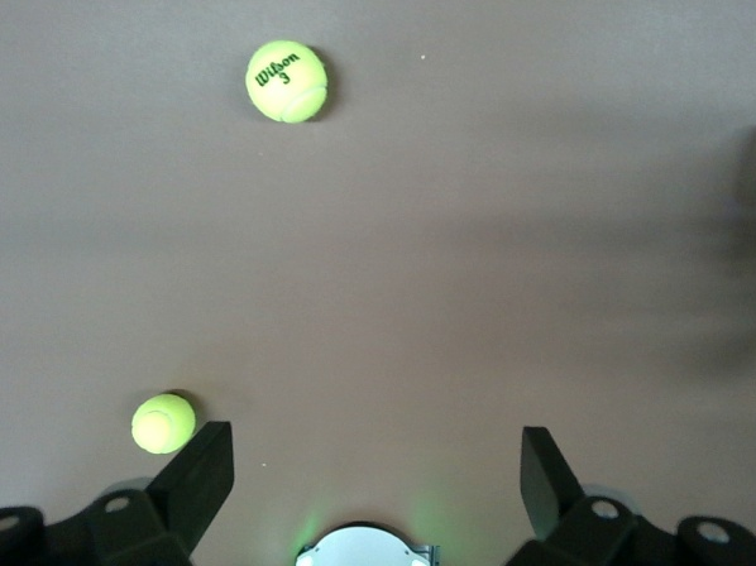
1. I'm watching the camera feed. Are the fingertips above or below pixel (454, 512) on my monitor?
Above.
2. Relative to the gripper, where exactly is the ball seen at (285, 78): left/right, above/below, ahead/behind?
Left by 9.0 centimetres, up by 19.5 centimetres, forward by 25.0 centimetres.
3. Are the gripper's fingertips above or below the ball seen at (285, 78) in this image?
Below.
